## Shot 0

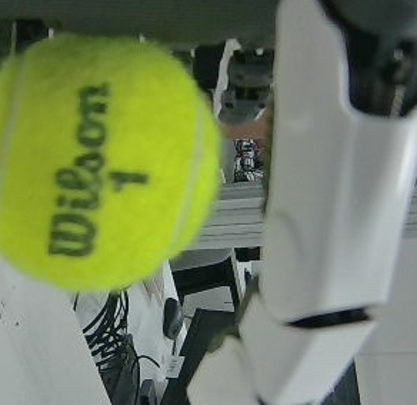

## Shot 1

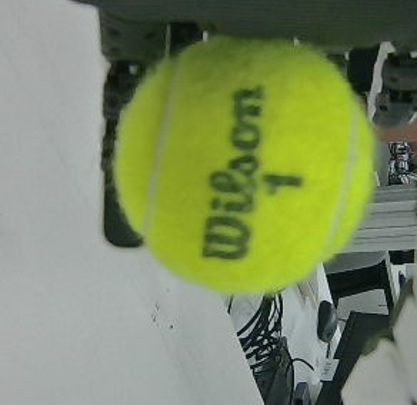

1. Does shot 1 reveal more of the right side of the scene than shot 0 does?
no
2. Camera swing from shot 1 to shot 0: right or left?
right
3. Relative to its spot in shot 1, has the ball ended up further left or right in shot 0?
left
